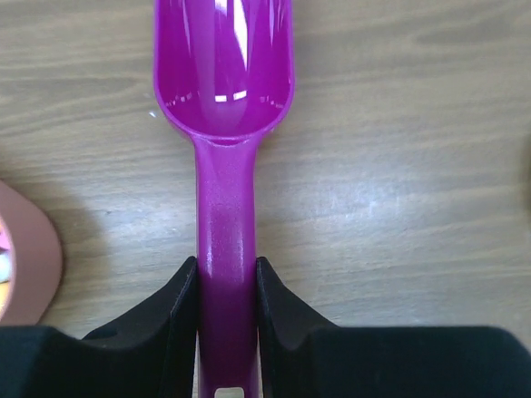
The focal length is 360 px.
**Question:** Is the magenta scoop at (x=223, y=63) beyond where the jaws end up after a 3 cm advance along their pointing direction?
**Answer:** Yes.

